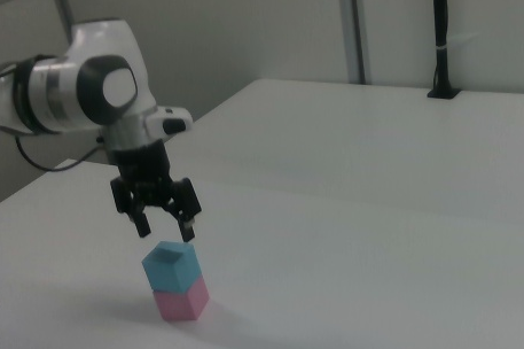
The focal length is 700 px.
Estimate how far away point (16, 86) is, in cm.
90.1
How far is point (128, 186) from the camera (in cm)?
109.0
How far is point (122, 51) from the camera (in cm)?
95.5
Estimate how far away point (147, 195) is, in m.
1.080
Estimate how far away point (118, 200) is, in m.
1.116
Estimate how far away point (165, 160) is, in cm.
105.7
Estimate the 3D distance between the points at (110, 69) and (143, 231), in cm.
31.3
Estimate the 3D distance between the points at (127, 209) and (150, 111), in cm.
19.1
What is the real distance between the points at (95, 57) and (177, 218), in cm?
27.3
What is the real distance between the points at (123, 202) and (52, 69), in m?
0.275
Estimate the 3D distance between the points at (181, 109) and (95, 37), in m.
0.169
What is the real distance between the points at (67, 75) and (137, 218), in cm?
30.1
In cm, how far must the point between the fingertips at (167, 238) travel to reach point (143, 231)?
4.6
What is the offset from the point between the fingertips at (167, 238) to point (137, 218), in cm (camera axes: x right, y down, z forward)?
-5.0, -3.2, 0.0
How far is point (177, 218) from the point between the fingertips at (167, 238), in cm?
6.6
